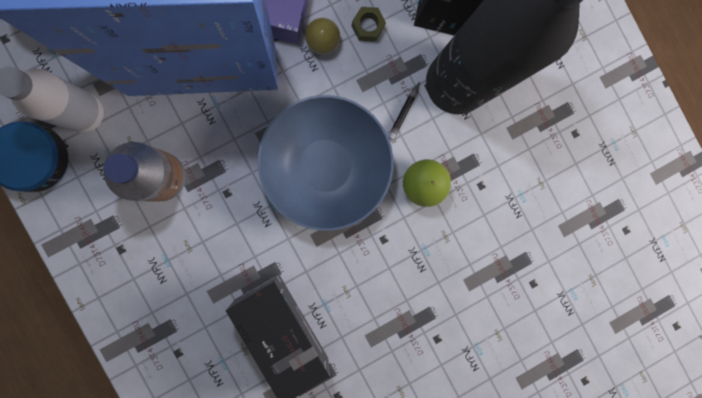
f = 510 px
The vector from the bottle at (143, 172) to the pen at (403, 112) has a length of 13 inches.
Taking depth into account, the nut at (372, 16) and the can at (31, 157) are 18 inches apart.
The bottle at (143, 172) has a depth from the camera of 21 inches.
